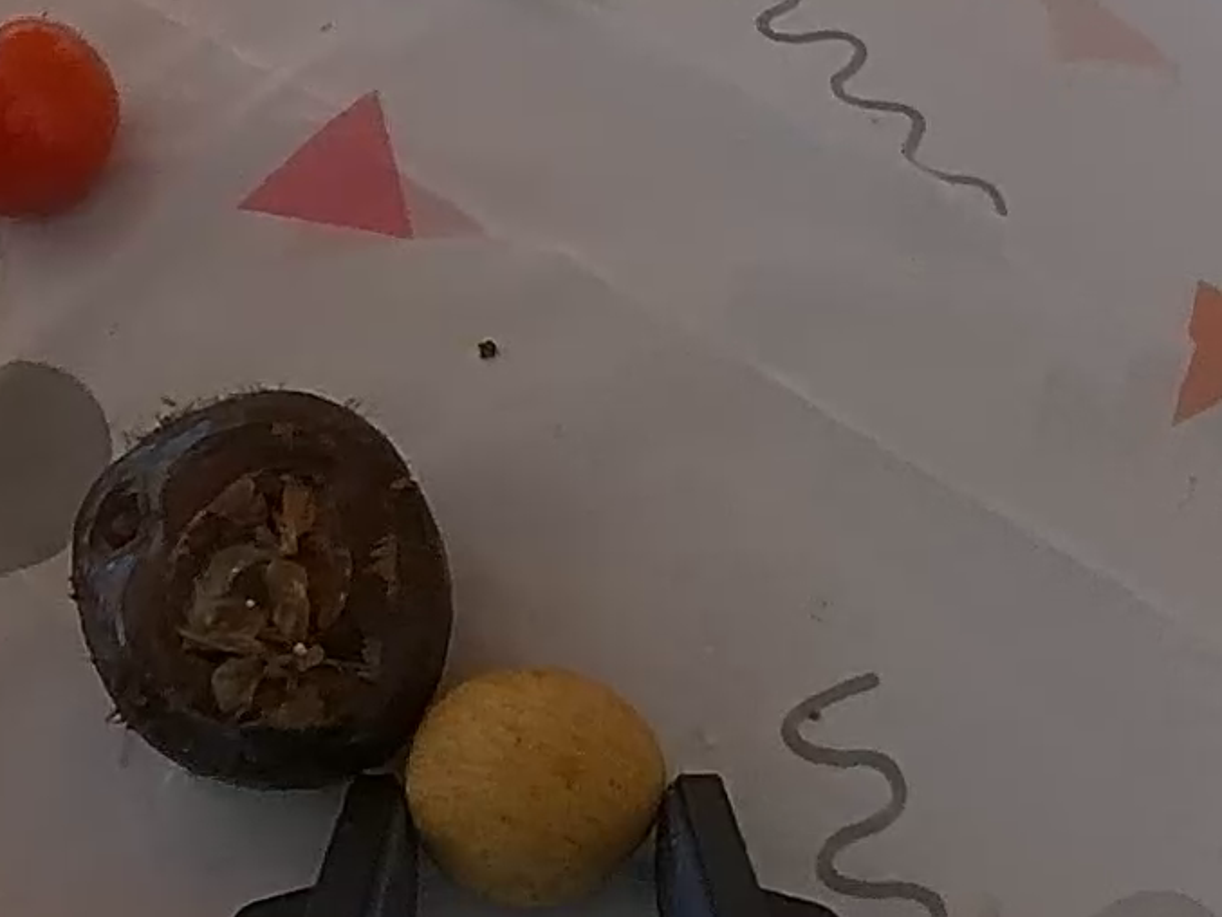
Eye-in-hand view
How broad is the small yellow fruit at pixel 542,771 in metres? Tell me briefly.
Something like 0.026 m.
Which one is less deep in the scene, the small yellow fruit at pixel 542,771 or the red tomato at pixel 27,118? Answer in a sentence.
The small yellow fruit is in front.
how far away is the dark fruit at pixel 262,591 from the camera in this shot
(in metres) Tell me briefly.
Approximately 0.110 m.
